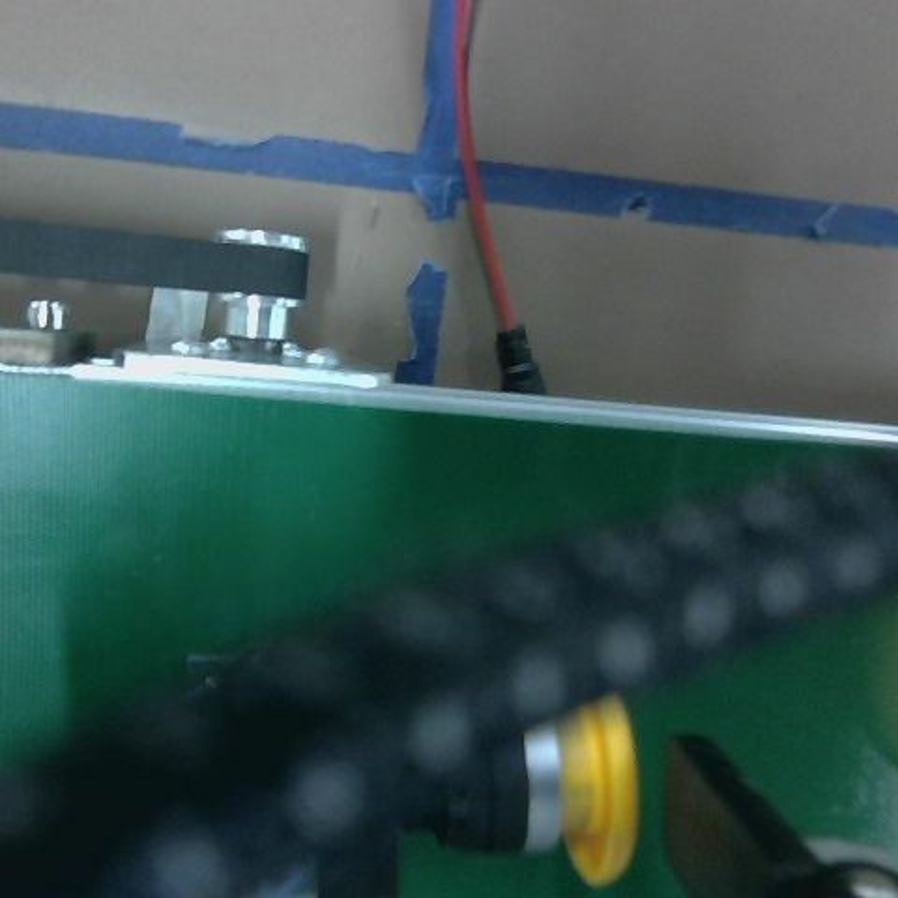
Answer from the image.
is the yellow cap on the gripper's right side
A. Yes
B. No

A.

